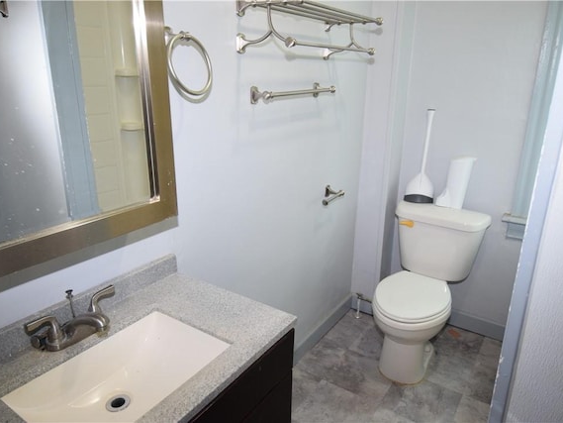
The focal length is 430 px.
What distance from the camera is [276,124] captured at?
1752mm

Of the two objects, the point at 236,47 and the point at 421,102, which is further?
the point at 421,102

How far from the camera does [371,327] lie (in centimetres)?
265

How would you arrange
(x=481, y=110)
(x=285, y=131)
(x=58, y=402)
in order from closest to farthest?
(x=58, y=402) → (x=285, y=131) → (x=481, y=110)

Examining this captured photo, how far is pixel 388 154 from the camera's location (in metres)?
2.42

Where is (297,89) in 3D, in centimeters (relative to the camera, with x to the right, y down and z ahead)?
(7, -52, 183)

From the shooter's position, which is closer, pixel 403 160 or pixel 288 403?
pixel 288 403

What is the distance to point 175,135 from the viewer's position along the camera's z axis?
1312 mm

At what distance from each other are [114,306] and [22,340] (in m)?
0.25

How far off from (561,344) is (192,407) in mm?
684

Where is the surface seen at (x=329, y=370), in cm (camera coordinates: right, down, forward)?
(26, 84, 227)

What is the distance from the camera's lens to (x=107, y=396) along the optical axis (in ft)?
3.49

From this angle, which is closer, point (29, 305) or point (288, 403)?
point (29, 305)

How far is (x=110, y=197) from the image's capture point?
1156mm

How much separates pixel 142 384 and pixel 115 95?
0.77 meters

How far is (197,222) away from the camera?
1.48 m

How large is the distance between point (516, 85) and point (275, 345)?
1874 mm

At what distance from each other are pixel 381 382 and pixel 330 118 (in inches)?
53.7

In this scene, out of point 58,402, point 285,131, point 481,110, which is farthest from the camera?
point 481,110

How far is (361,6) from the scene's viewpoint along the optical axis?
2.17 m

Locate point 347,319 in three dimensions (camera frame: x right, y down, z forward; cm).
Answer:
(42, 69, 274)

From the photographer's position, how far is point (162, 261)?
1365 millimetres

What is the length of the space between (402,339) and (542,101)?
1.35 m
